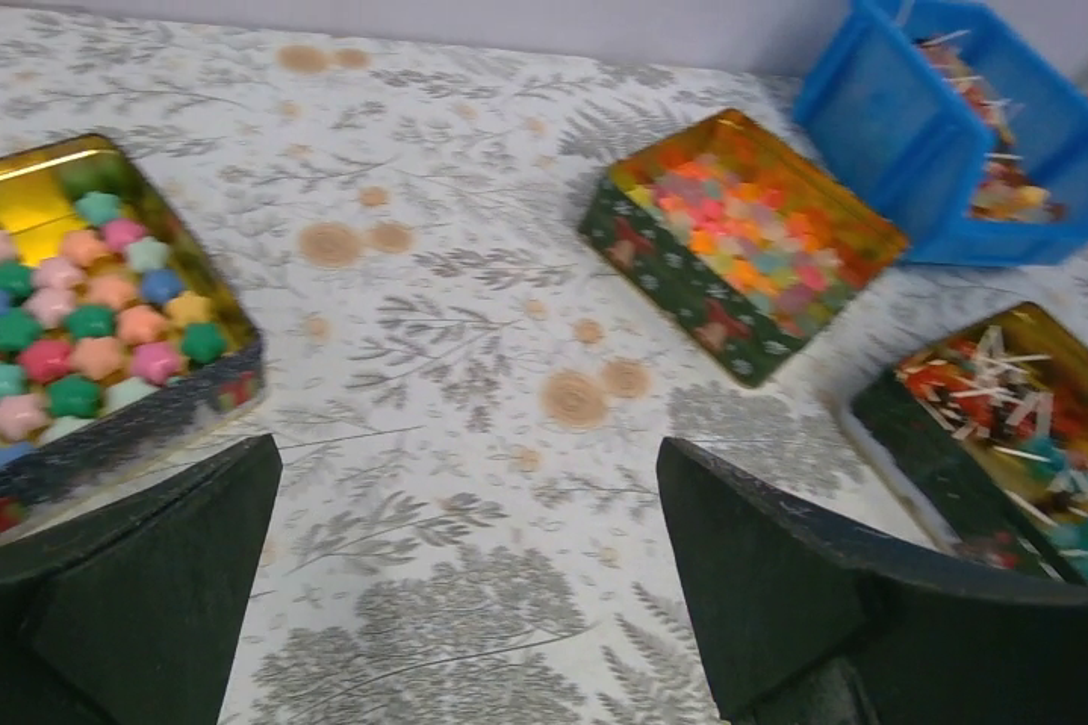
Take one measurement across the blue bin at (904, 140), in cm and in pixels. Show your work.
Physical size: about 25.6 cm
Edge pixels: (837, 34), (1074, 251)
Size in the image = sqrt((1074 - 837)^2 + (251 - 34)^2) = 321 px
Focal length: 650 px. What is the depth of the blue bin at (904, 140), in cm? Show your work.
Distance from the camera = focal length * physical size / size in the image = 650 * 25.6 / 321 = 51.8 cm
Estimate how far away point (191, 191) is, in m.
0.418
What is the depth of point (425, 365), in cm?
38.0
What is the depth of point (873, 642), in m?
0.068
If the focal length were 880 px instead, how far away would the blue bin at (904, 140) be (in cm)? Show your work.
Distance from the camera = focal length * physical size / size in the image = 880 * 25.6 / 321 = 70.2 cm
